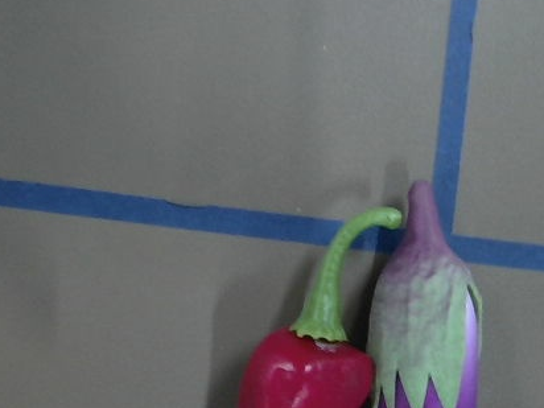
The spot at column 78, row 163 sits 22.0 centimeters from the camera.
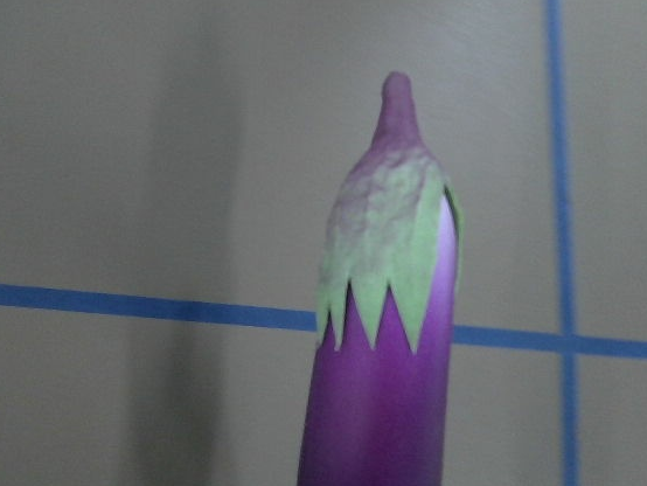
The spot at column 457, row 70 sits 30.8 centimeters from the camera.
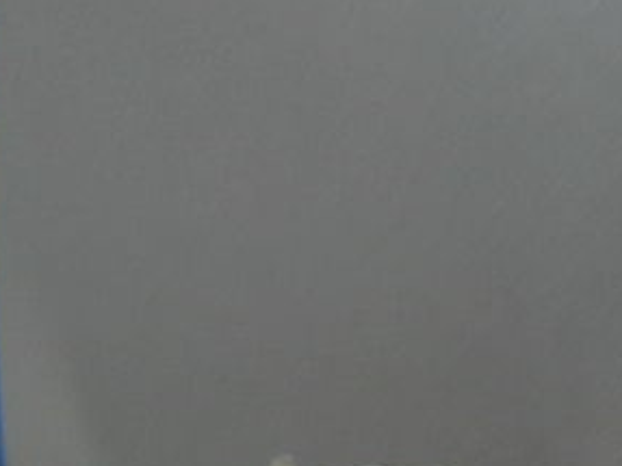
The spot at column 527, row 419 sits 25.0 centimeters from the camera.
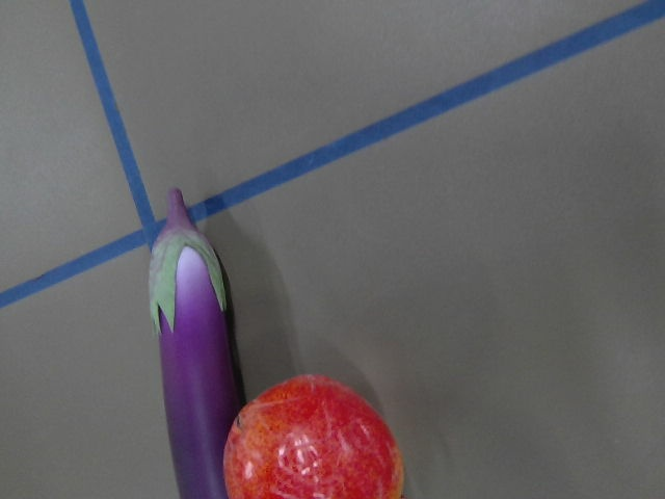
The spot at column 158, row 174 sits 28.8 centimeters from the camera.
